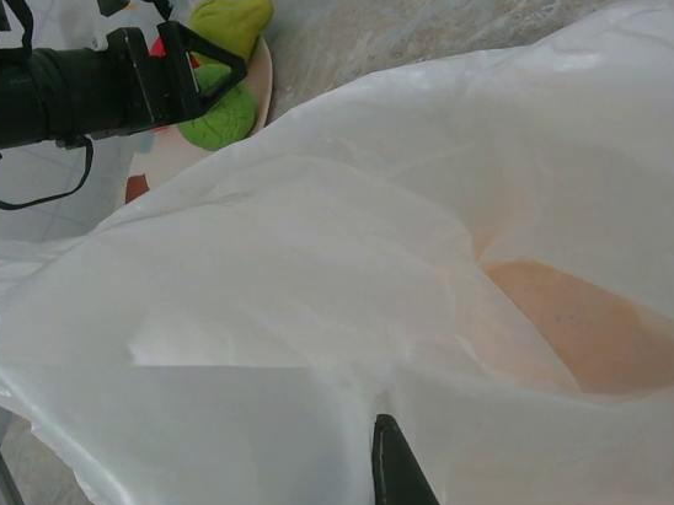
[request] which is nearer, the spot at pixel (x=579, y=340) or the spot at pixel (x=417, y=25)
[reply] It looks like the spot at pixel (x=579, y=340) is nearer.
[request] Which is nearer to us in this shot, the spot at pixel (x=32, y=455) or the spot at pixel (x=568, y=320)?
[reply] The spot at pixel (x=568, y=320), by the look of it.
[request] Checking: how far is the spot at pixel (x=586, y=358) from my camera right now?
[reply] About 20.1 centimeters.
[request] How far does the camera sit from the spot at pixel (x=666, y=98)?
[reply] About 19.7 centimeters from the camera.
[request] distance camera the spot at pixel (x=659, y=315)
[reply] Around 19.0 centimeters.
